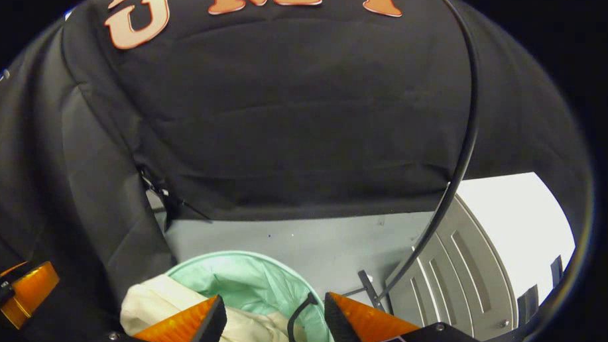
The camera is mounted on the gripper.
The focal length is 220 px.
1. Which one is deeper in the image, point (402, 154) or point (101, 178)? Tell me briefly.
point (402, 154)
2. Which lies at a shorter distance from the camera: point (363, 124) or point (232, 52)? Answer in a sentence.
The nearer one is point (232, 52).
3. Please tell me the depth of point (434, 161) as seen from the camera. Report lengths in m. Round it. Answer in a sentence.
That's 0.97 meters.
4. Is point (95, 169) or is point (195, 154) the farther one from the camera? Tell me briefly.
Point (195, 154), by depth.
5. Can you estimate how far point (195, 154) is from point (402, 154)? Report lengths in m. Round it. Tell me briefly.
~0.95 meters
6. What's the straight distance from point (232, 52) over to point (95, 169)? Report lengths in m. Round it. Answer in a sentence.
That's roughly 0.73 meters.
